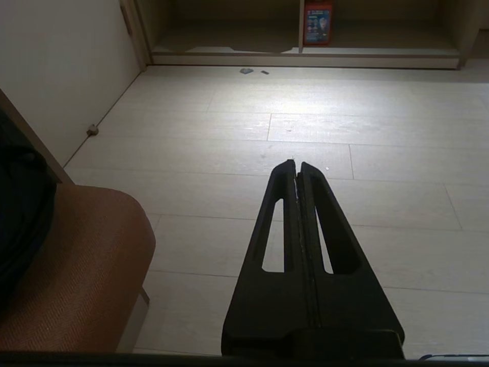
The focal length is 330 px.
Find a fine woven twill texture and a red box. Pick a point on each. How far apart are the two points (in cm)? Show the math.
Fine woven twill texture: at (65, 312), depth ≈ 36.0 cm
Red box: at (317, 31), depth ≈ 168.2 cm
Offset in the image plane ≈ 104.6 cm
Depth offset = 168.2 - 36.0 = 132.2 cm
Total distance = sqrt(offset in the image plane^2 + depth offset^2) = sqrt(104.6^2 + 132.2^2) = 168.6 cm
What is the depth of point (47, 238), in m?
0.431
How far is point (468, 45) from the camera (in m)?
1.562
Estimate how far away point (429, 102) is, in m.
1.446
